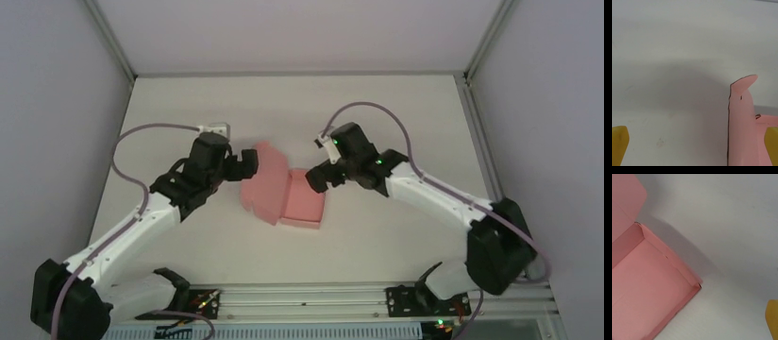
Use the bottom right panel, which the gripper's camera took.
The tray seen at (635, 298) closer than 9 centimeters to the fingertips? no
